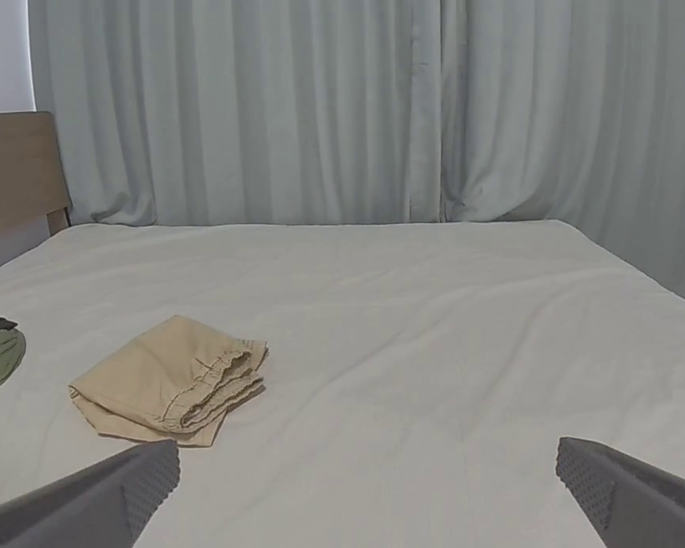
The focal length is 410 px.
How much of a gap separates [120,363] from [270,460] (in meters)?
0.288

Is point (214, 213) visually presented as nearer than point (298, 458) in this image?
No

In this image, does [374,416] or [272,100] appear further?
[272,100]

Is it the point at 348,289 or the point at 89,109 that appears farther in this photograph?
the point at 89,109

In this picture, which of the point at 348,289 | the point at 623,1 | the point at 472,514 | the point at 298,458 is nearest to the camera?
the point at 472,514

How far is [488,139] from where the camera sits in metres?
1.332

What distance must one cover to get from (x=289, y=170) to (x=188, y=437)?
3.653 ft

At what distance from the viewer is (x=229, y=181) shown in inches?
58.27

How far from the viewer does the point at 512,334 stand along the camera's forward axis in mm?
703

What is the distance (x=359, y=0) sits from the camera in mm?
1201

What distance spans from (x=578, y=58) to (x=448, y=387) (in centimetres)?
127.8

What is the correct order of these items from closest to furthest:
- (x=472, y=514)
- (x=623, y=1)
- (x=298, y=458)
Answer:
(x=472, y=514) → (x=298, y=458) → (x=623, y=1)

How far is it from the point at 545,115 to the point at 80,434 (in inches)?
59.65

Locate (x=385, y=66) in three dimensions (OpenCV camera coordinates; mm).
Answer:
(141, -707, 1292)

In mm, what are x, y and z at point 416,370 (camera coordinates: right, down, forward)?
(113, 149, 622)

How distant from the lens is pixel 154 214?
153.5cm

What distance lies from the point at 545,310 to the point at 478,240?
499mm

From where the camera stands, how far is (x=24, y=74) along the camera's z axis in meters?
1.258

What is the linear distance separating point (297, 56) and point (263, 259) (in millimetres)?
723

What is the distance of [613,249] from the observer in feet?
4.667

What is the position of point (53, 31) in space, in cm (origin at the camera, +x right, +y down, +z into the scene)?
(-111.2, -88.5, 120.5)

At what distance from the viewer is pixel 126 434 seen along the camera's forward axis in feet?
1.604

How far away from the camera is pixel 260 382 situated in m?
0.593
